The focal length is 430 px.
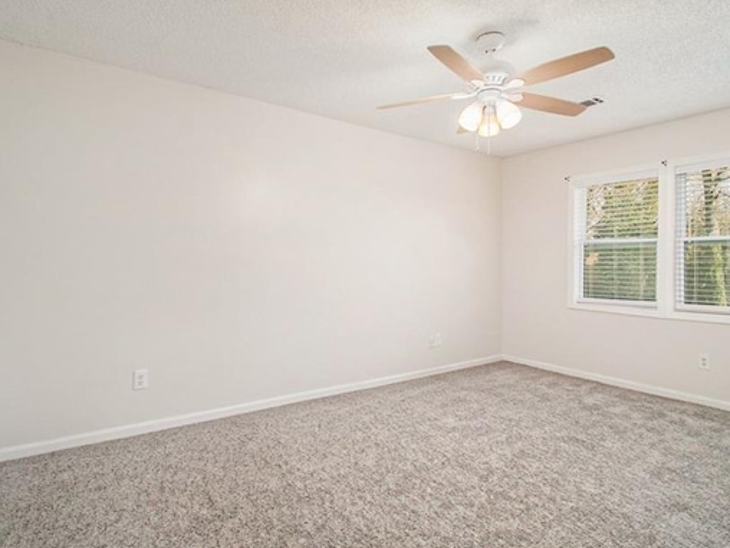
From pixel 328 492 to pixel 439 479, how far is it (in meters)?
0.60

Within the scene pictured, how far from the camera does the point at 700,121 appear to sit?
11.9 feet

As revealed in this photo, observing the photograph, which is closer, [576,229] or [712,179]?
[712,179]

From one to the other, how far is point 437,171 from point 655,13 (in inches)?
101

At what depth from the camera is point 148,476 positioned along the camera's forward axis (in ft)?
7.76

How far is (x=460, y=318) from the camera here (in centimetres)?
486

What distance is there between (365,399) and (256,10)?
292 cm

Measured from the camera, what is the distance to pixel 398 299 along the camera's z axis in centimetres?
433

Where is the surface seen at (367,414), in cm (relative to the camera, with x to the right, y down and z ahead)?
(2, 109, 336)

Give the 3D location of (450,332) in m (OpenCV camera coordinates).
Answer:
(0.95, 0.65, 4.77)

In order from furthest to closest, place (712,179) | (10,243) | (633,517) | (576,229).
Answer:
1. (576,229)
2. (712,179)
3. (10,243)
4. (633,517)

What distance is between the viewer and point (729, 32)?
232 centimetres

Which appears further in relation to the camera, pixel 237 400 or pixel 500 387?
pixel 500 387

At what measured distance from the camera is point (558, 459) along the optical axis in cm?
257

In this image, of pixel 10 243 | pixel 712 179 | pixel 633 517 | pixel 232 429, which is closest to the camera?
pixel 633 517

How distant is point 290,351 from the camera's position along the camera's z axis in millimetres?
3645

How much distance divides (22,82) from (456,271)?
12.9 ft

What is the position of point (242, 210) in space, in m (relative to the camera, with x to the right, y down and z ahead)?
(-0.95, -0.49, 3.38)

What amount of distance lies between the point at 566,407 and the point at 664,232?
6.07 feet

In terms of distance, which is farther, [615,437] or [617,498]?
[615,437]

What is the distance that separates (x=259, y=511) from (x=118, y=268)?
1829 mm

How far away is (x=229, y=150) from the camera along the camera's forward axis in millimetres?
3319

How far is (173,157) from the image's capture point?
3080 mm
